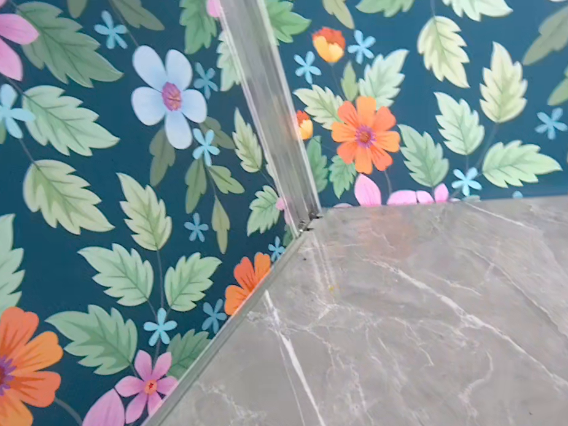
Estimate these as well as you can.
- What's the distance to pixel (x=425, y=218) from the camera position? Use inches. Roughly is fine. Format: JSON
- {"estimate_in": 17}
- Guess how far pixel (x=108, y=419) is from the lens. Use inches. Roughly is fine. Format: JSON
- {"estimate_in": 14}
- distance from camera to pixel (x=91, y=356)? Use inches. Roughly is fine. Format: JSON
- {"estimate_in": 14}
- Which one is deeper in the image, pixel (x=322, y=250) or pixel (x=42, y=134)? Format: JSON
- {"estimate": "pixel (x=322, y=250)"}
